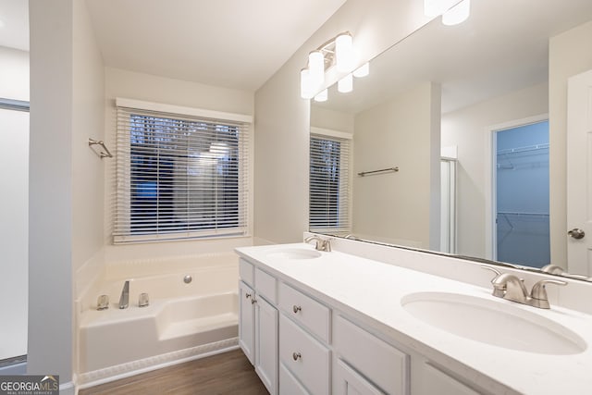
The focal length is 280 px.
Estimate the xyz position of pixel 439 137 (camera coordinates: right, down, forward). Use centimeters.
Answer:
(66, -27, 126)

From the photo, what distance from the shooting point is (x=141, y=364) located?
188 centimetres

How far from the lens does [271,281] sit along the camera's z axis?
1439 millimetres

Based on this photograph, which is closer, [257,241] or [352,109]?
[352,109]

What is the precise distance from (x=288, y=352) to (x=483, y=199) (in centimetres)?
107

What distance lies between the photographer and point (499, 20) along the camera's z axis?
3.35ft

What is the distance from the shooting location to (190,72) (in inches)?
109

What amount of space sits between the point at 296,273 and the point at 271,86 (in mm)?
2221

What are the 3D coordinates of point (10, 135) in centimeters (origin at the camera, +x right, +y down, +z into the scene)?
(-224, -49, 216)

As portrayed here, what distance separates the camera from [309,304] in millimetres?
1106

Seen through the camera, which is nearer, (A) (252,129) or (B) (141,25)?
(B) (141,25)

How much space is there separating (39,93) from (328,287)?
5.95ft

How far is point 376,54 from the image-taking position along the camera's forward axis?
1599 millimetres

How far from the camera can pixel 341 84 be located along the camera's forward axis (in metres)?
1.87

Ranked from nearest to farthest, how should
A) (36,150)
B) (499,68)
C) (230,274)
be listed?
(499,68), (36,150), (230,274)

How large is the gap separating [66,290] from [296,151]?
1789 mm

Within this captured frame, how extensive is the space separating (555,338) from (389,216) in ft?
2.84

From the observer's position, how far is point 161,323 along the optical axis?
2.05 metres

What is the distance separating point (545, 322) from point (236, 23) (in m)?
2.35

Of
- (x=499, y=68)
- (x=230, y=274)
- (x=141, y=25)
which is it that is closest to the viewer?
(x=499, y=68)

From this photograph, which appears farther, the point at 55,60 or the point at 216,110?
the point at 216,110

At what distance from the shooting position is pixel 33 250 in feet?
4.84

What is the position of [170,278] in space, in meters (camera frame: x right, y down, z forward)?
(-1.22, 0.79, 2.68)
